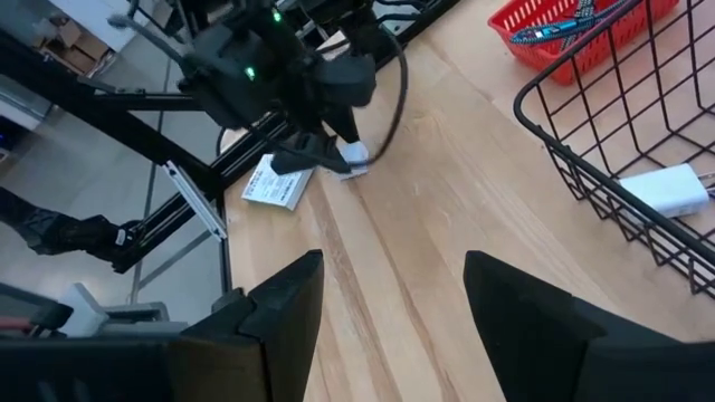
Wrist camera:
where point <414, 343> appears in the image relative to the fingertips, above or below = below
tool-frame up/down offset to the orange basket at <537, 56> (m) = up by 0.07
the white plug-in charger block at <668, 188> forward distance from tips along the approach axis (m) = 0.15
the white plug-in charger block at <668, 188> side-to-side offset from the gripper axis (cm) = right by 21
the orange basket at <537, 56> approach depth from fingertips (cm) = 31
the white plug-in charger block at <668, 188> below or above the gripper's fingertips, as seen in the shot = above
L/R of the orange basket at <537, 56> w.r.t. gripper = right
